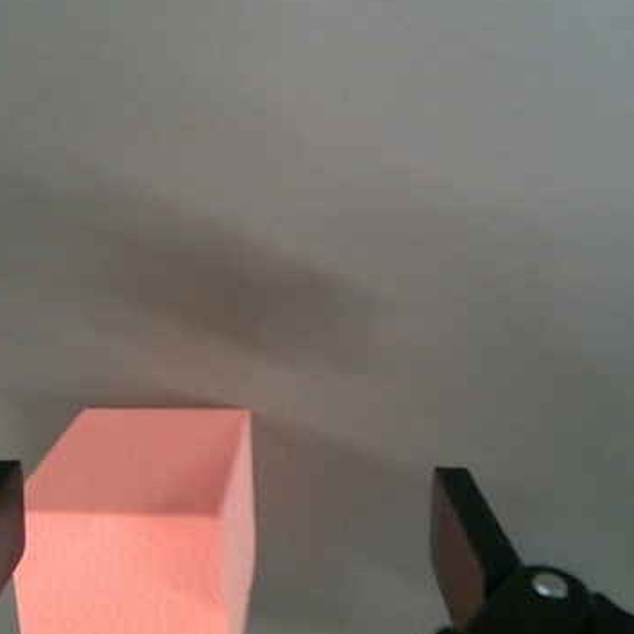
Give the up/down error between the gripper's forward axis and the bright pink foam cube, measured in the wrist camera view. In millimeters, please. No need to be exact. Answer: Down by 20 mm.
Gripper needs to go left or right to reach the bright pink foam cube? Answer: Left.
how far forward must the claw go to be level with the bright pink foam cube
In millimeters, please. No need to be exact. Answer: Approximately 5 mm.
